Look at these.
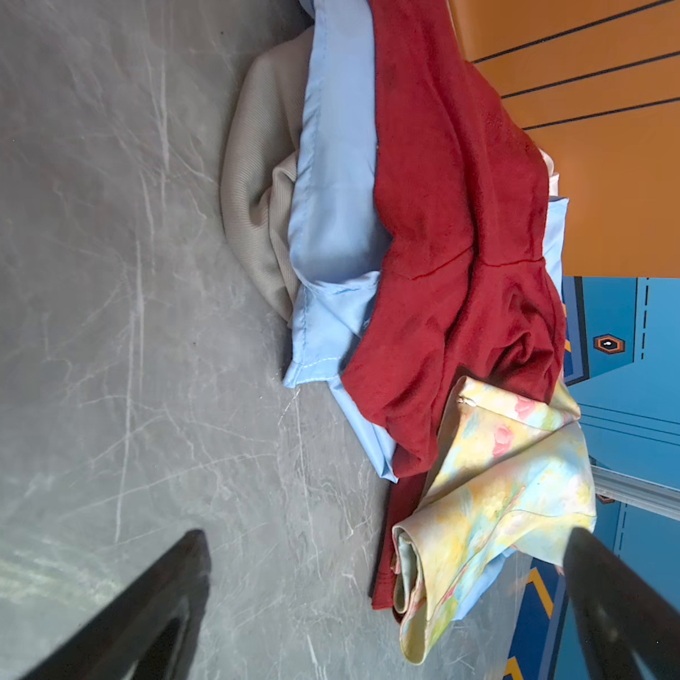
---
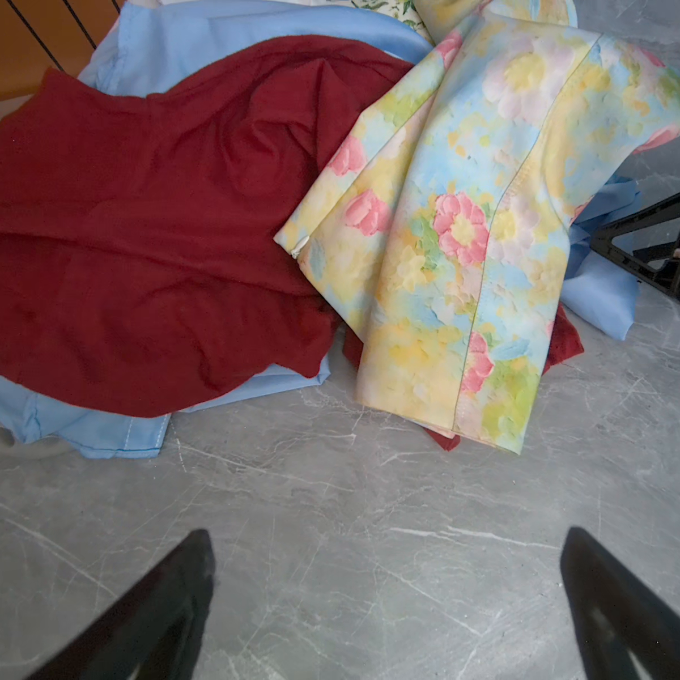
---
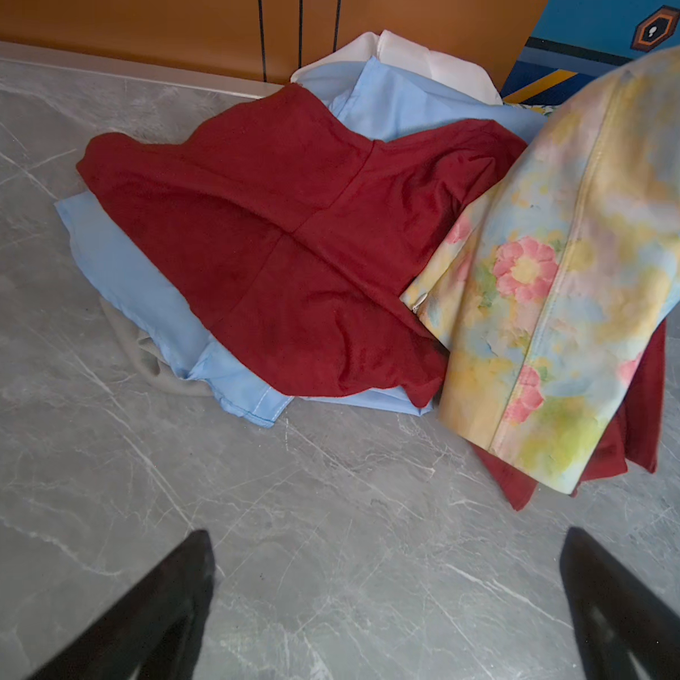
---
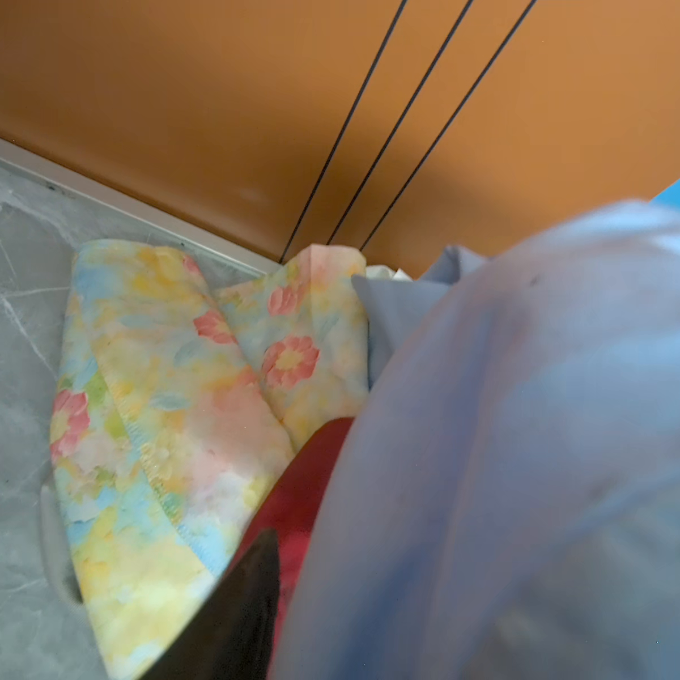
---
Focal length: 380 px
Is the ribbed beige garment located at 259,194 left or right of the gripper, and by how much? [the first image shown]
6.1 centimetres to the left

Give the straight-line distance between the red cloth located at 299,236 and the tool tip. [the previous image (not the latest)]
22.0 centimetres

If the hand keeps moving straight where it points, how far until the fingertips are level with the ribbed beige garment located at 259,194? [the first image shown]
13.0 centimetres

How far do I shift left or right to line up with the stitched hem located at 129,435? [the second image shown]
17.1 centimetres to the left

